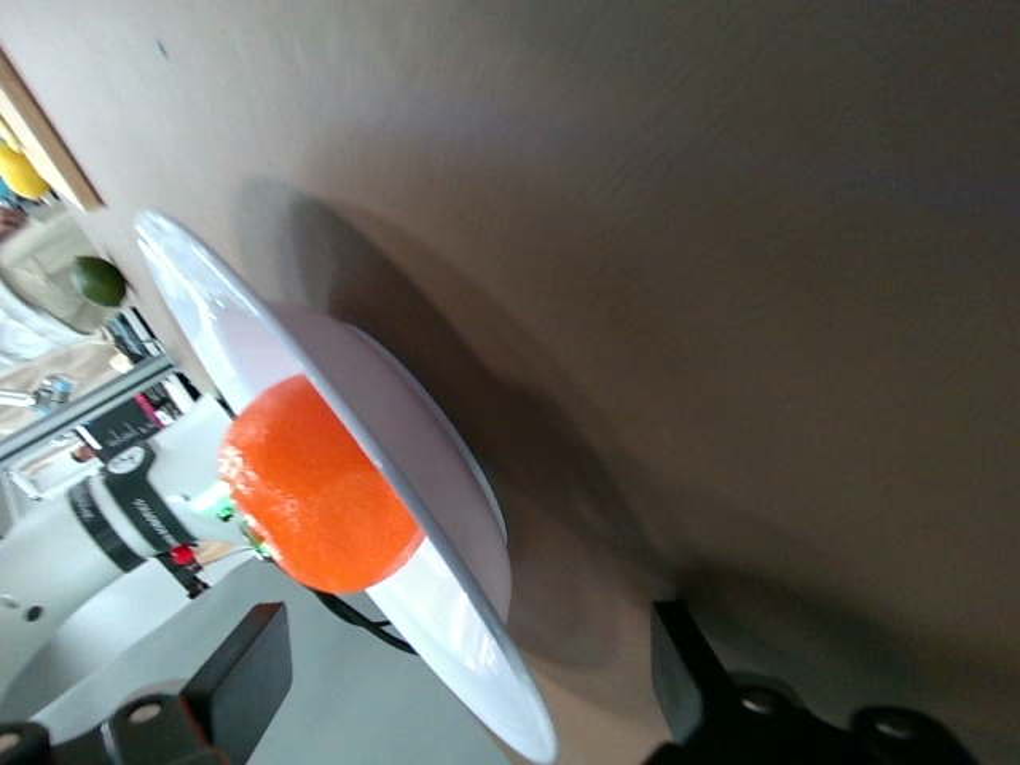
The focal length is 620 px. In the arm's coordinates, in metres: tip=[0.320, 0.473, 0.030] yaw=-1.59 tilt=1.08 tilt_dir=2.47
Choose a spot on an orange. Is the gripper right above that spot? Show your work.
Orange: at (311, 486)
Going straight down, the gripper lands at: (556, 535)
Gap right in the image ≈ -0.052 m
Gap up in the image ≈ 0.014 m
Image right, in the arm's axes = (cos(yaw), sin(yaw)) = (cos(-1.59), sin(-1.59)) = (-0.019, -1.000)
Image up, in the arm's axes = (-sin(yaw), cos(yaw)) = (1.000, -0.019)
Move = gap right × image right + gap up × image up = -0.052 × (-0.019, -1.000) + 0.014 × (1.000, -0.019) = (0.015, 0.052) m
Goal = tip + move = (0.320, 0.473) + (0.015, 0.052) = (0.335, 0.525) m
Length of the move = √(0.015² + 0.052²) = 0.054 m
Lined up (within 0.02 m)? 0.054 ≥ 0.02, so no
